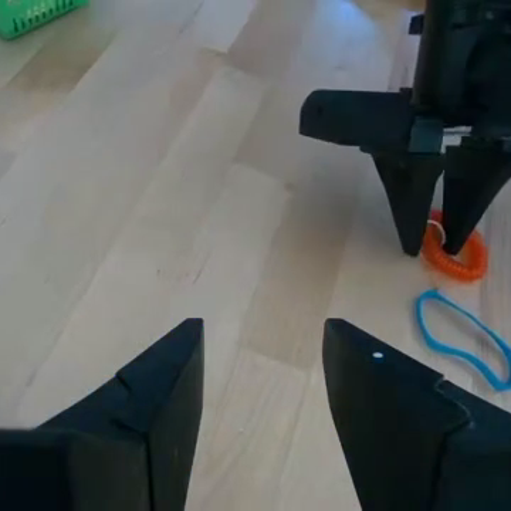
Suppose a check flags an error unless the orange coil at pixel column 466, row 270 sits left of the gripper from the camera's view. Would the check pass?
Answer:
no
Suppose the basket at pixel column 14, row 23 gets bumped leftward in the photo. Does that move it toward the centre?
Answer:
no
